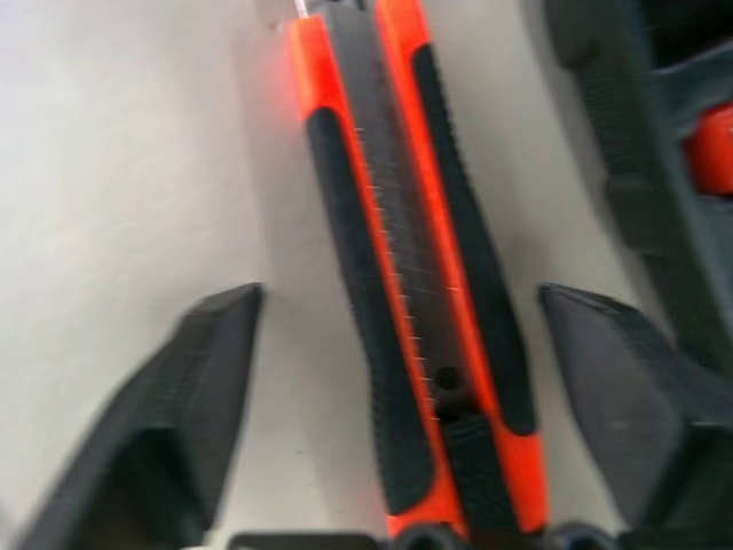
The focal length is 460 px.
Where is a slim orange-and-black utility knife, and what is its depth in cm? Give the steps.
Location: (459, 449)
Edge pixels: (346, 282), (493, 251)
Apparent span = sqrt((493 - 346)^2 + (282 - 251)^2) = 150 px
Real span ≈ 3.3 cm
Depth = focal length * real span / apparent span = 460 * 3.3 / 150 = 10.1 cm
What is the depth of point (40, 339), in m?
0.100
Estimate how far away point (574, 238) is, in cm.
11.7
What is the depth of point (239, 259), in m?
0.105
